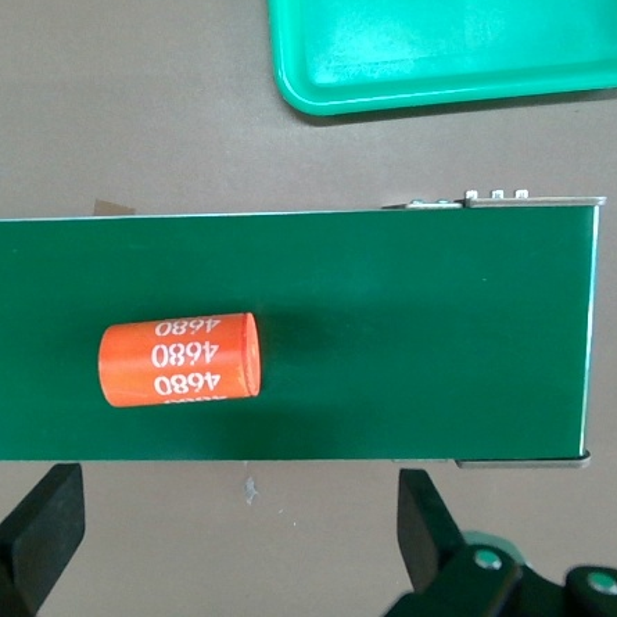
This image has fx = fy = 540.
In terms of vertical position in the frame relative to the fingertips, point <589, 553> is further down.
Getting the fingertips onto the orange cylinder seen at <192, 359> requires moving 32 millimetres left, 12 millimetres up and 102 millimetres forward.
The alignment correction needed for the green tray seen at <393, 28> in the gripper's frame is 87 millimetres right and 207 millimetres up.
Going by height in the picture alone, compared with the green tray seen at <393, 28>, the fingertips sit lower.
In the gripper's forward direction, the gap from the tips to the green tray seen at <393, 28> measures 213 millimetres.
